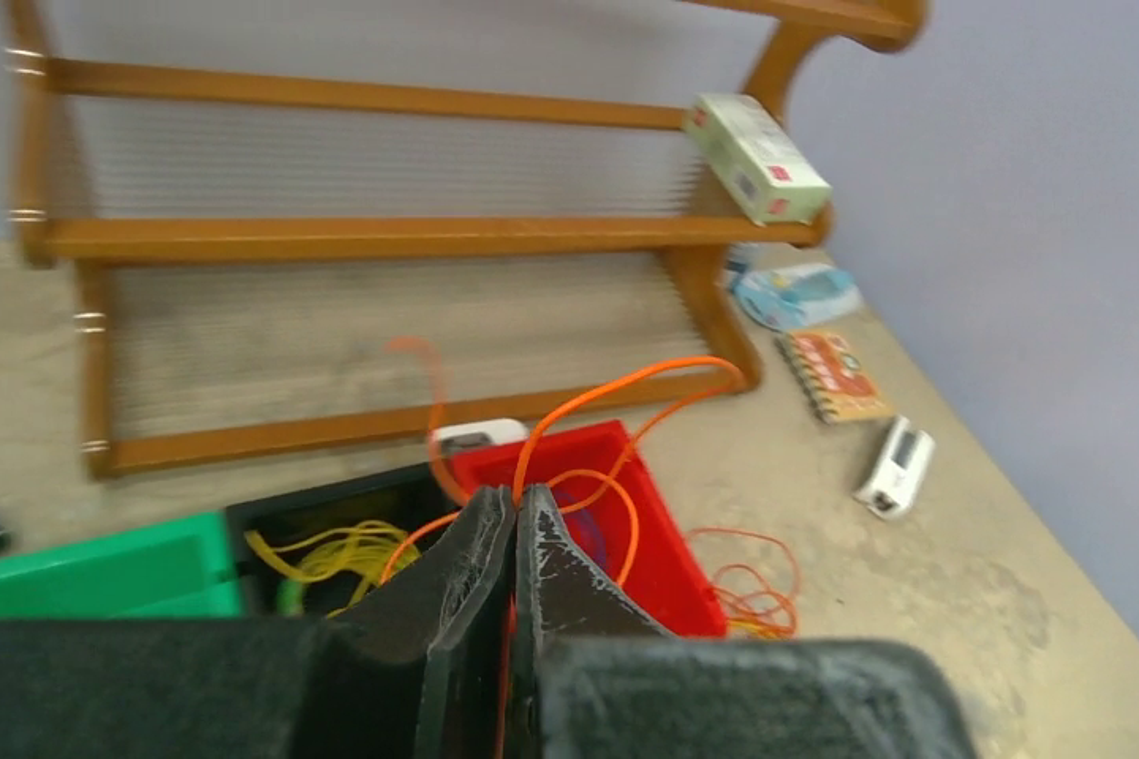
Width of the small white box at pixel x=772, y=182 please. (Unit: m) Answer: That'd be about 0.060 metres.
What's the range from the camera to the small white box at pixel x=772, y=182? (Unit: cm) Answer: About 45.9 centimetres.
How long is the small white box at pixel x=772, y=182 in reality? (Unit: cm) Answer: Maybe 12.4 centimetres.
